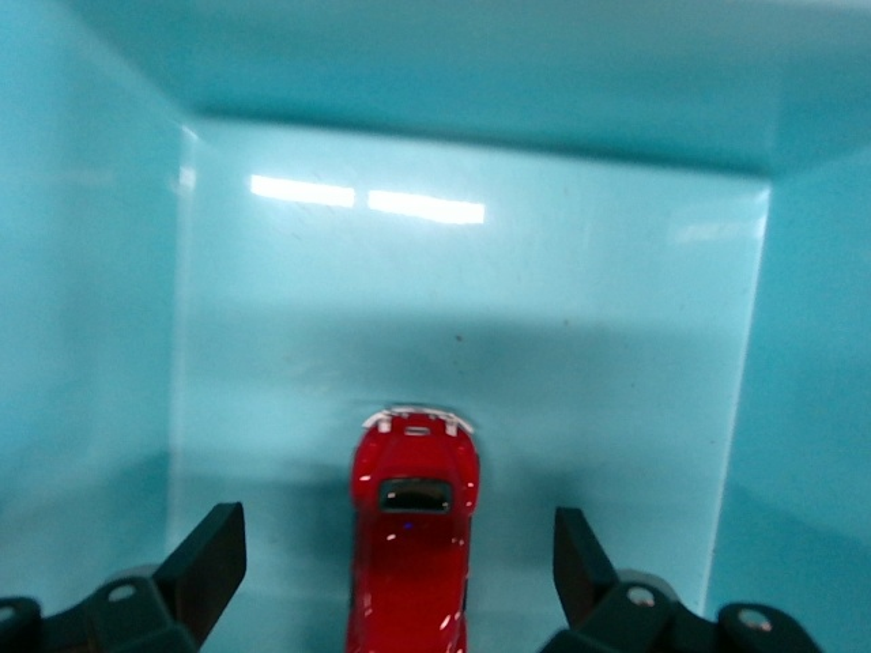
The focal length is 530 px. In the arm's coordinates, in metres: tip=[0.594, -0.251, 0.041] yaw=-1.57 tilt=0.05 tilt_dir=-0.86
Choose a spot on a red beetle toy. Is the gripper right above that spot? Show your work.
Red beetle toy: pixel (411, 546)
Going straight down, the gripper lands at: (404, 512)
Error right in the picture ~ 0.002 m
Error up in the picture ~ -0.013 m
Picture right, in the arm's axes = (cos(yaw), sin(yaw)) = (cos(-1.57), sin(-1.57)) = (0.001, -1.000)
Picture up, in the arm's axes = (-sin(yaw), cos(yaw)) = (1.000, 0.001)
Move = error right * picture right + error up * picture up = 0.002 * (0.001, -1.000) + (-0.013) * (1.000, 0.001) = (-0.013, -0.002) m
Target = tip + move = (0.594, -0.251) + (-0.013, -0.002) = (0.581, -0.253) m
Length of the move = sqrt((-0.013)**2 + (-0.002)**2) = 0.013 m
Lined up (within 0.02 m)? 0.013 < 0.02, so yes
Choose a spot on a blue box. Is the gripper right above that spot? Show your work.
Blue box: pixel (82, 272)
Going straight down, the gripper lands at: (404, 512)
Error right in the picture ~ -0.088 m
Error up in the picture ~ 0.078 m
Picture right, in the arm's axes = (cos(yaw), sin(yaw)) = (cos(-1.57), sin(-1.57)) = (0.001, -1.000)
Picture up, in the arm's axes = (-sin(yaw), cos(yaw)) = (1.000, 0.001)
Move = error right * picture right + error up * picture up = -0.088 * (0.001, -1.000) + 0.078 * (1.000, 0.001) = (0.078, 0.088) m
Target = tip + move = (0.594, -0.251) + (0.078, 0.088) = (0.672, -0.163) m
Length of the move = sqrt(0.078**2 + 0.088**2) = 0.118 m
Lined up (within 0.02 m)? 0.118 >= 0.02, so no
